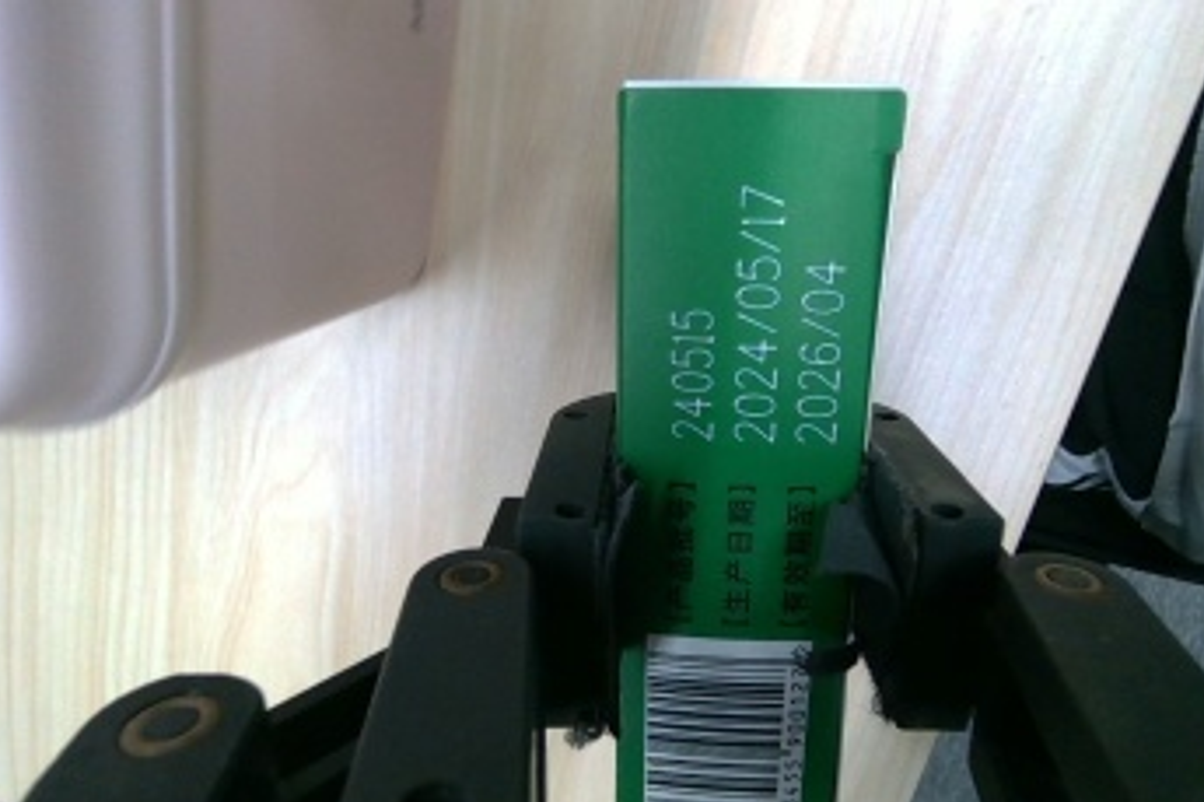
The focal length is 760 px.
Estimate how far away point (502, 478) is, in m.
0.257
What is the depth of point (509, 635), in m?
0.064
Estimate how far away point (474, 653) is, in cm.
6.2
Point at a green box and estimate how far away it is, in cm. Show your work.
Pixel: (757, 166)
Edge pixels: (623, 461), (858, 464)
Apparent size = √((858 - 623)² + (464 - 461)²) = 235 px
Physical size ≈ 2.7 cm
Distance from the camera = focal length × physical size / apparent size = 760 × 2.7 / 235 = 8.7 cm
